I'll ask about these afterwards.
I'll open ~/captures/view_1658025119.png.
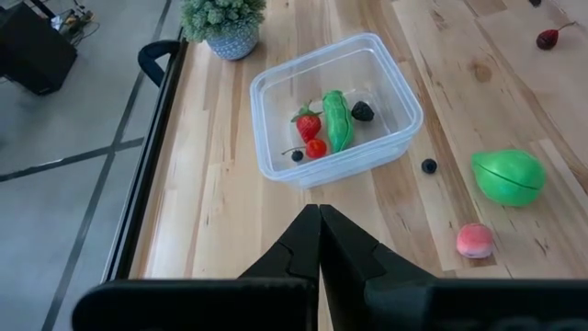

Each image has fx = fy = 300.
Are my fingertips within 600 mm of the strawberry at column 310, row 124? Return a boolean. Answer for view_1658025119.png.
true
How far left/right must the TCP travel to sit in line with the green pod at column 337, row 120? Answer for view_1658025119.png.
right by 37 mm
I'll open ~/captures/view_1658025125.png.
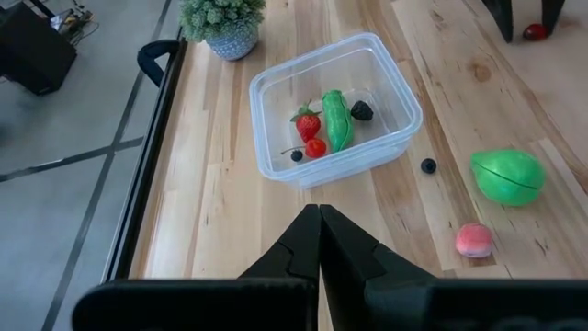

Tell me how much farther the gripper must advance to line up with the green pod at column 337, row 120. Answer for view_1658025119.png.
252 mm
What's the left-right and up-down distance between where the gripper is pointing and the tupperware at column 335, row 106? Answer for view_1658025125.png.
right by 37 mm and up by 2 mm
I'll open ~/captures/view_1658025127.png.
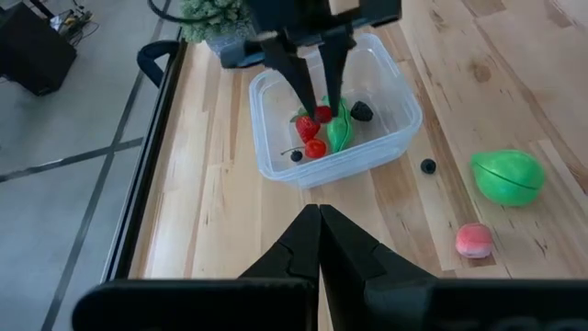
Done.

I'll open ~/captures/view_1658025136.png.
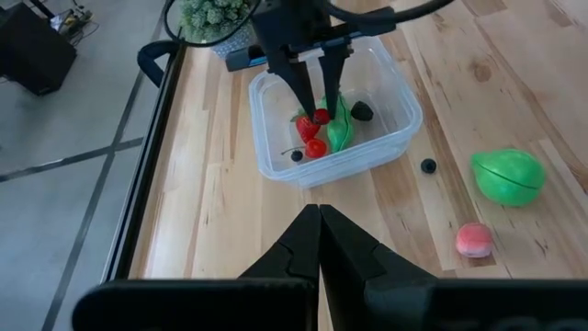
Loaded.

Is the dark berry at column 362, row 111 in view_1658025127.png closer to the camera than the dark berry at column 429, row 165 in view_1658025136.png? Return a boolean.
false
